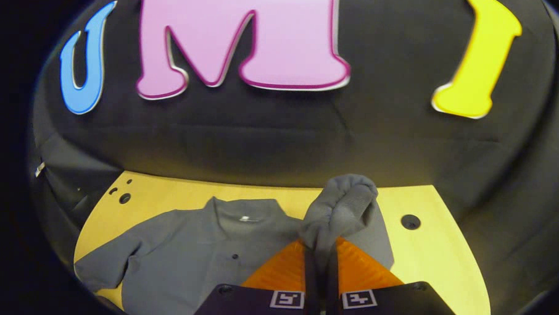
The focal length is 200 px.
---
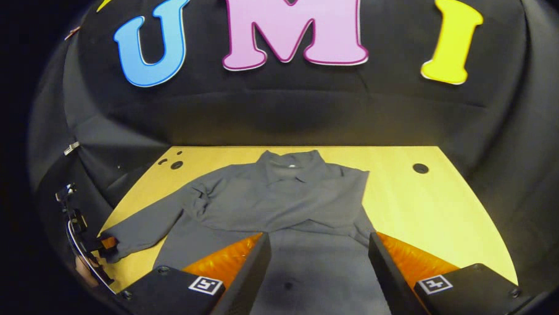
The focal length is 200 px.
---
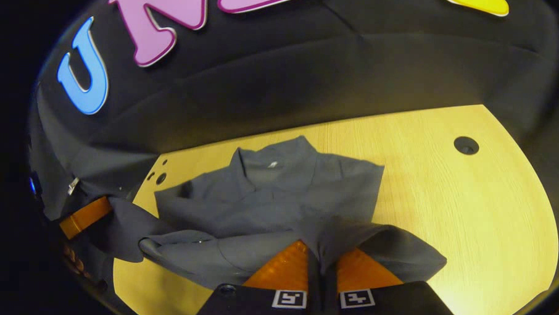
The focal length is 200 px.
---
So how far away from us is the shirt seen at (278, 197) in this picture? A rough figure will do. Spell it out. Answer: three hundred twenty-five millimetres
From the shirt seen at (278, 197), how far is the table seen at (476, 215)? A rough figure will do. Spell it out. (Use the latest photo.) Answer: three hundred seventeen millimetres
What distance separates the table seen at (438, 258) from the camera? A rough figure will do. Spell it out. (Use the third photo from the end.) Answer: two hundred fifty-four millimetres
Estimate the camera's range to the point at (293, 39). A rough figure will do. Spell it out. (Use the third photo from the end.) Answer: two hundred three millimetres
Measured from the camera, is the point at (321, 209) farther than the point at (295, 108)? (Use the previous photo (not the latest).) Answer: no
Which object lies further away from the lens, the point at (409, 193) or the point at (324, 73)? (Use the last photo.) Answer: the point at (324, 73)
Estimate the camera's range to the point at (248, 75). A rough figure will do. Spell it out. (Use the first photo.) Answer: two hundred forty-eight millimetres
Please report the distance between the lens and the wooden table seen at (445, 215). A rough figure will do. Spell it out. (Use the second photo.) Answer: three hundred twelve millimetres
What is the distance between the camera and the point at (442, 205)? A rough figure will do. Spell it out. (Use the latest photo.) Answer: two hundred five millimetres
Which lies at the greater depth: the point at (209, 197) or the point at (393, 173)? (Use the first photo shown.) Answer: the point at (209, 197)
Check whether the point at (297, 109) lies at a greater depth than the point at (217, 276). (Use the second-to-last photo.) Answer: yes
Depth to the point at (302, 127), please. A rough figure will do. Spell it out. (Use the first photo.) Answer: three hundred nineteen millimetres
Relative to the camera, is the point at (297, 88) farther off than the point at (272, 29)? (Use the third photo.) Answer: yes
